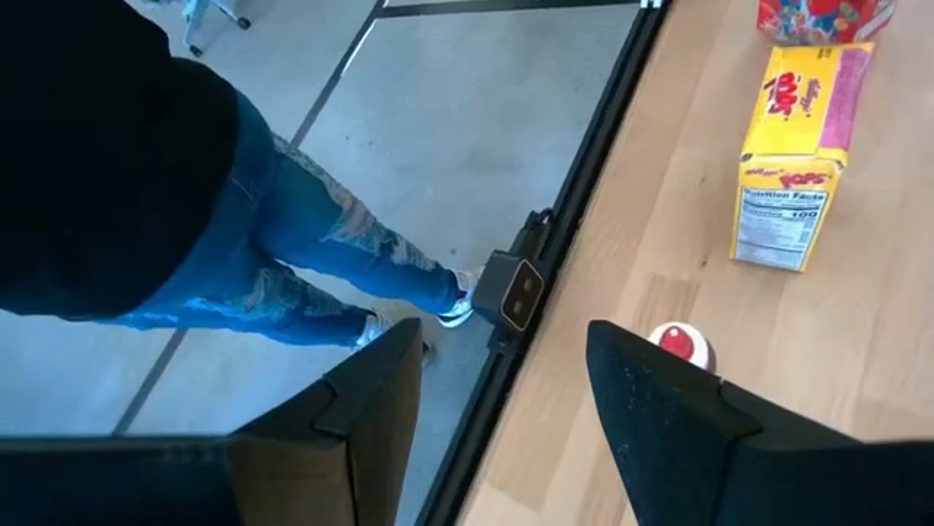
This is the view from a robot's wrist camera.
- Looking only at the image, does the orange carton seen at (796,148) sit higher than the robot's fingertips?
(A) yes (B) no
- A
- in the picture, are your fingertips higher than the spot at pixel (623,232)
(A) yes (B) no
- B
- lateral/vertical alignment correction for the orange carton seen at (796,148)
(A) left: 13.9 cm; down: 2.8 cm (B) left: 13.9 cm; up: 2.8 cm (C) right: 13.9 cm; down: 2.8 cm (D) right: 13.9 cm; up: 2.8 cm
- D
